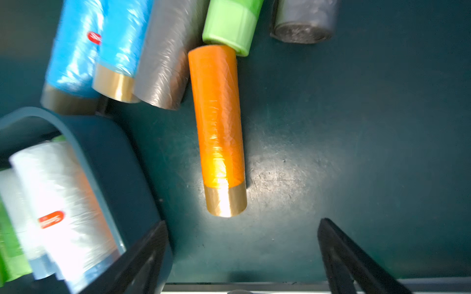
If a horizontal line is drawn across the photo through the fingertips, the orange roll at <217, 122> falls above it.
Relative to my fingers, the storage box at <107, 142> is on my left.
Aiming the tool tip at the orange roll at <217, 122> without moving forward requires 2.2 centimetres to the left and 3.4 centimetres up.
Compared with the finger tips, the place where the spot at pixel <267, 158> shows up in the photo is higher.
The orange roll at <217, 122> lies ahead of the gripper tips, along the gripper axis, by 8.0 centimetres.
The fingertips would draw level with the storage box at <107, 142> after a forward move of 9.1 centimetres.
